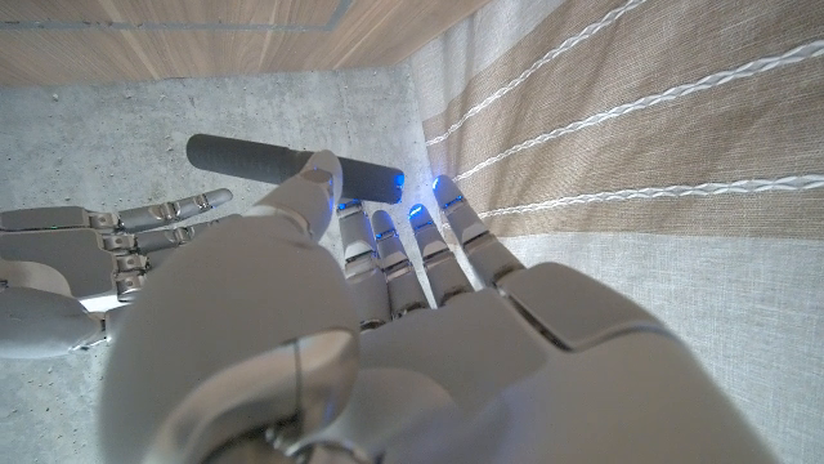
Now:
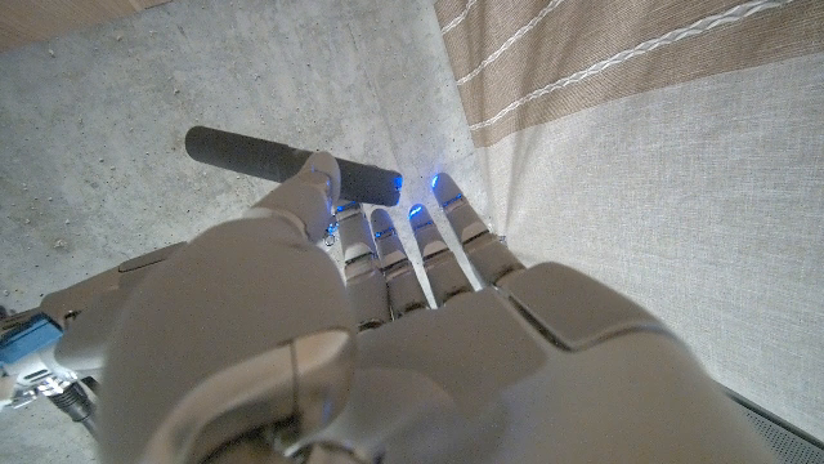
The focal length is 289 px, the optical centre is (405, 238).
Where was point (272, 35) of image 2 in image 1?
[275, 119]
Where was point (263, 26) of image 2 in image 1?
[269, 110]
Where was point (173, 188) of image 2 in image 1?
hidden
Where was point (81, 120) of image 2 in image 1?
[61, 159]
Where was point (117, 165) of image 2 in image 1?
[83, 206]
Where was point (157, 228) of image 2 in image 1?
hidden
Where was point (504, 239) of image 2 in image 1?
hidden
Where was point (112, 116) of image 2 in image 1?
[96, 160]
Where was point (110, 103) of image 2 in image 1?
[97, 148]
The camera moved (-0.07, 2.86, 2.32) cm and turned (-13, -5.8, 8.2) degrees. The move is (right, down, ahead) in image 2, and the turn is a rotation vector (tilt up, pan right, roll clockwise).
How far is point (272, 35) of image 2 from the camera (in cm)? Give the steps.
Same point in image 1: (275, 119)
Lens distortion: small, but non-square pixels can throw off triangulation
Depth by eye ~ 57.1 cm
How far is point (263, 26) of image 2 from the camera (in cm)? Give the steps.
Same point in image 1: (269, 110)
Lens distortion: small, but non-square pixels can throw off triangulation
Depth by eye ~ 56.1 cm
